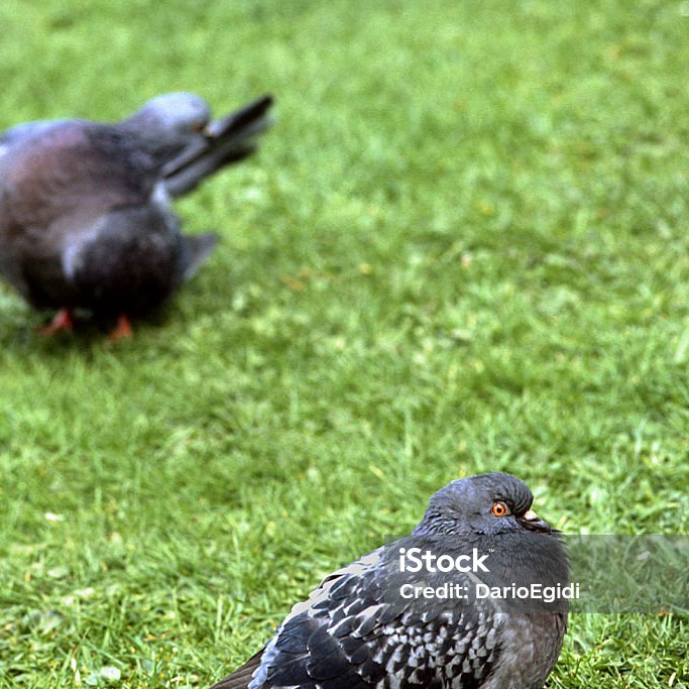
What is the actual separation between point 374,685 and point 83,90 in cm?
597

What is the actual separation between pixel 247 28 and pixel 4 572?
17.6 ft

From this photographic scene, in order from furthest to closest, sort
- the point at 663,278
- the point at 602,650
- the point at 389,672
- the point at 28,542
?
the point at 663,278
the point at 28,542
the point at 602,650
the point at 389,672

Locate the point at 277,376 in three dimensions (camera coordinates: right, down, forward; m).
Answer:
(-0.30, 0.14, 5.27)

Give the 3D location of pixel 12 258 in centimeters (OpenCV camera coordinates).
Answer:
(-161, -42, 566)

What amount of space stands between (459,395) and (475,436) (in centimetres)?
29

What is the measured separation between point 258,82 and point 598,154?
256 centimetres

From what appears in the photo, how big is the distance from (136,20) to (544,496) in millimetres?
5884

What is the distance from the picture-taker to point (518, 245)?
5911 mm

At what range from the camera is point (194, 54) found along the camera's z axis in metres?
8.32

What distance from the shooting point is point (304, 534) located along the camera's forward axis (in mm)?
4212

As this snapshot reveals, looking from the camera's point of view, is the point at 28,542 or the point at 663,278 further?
the point at 663,278

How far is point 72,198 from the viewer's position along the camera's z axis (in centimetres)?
564

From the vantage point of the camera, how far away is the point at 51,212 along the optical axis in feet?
18.4

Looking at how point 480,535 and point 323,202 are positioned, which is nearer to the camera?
point 480,535

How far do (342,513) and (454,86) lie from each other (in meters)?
3.80

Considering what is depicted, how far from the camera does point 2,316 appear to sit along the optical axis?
6.17 meters

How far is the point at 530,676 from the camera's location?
3040 millimetres

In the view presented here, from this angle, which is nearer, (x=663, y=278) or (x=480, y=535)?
(x=480, y=535)

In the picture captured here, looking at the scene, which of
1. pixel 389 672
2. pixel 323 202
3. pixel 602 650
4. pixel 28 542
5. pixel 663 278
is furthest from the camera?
pixel 323 202

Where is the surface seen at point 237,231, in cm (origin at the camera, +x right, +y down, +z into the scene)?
(-60, -63, 663)

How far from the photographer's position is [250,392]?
521 centimetres

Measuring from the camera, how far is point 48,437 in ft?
16.5
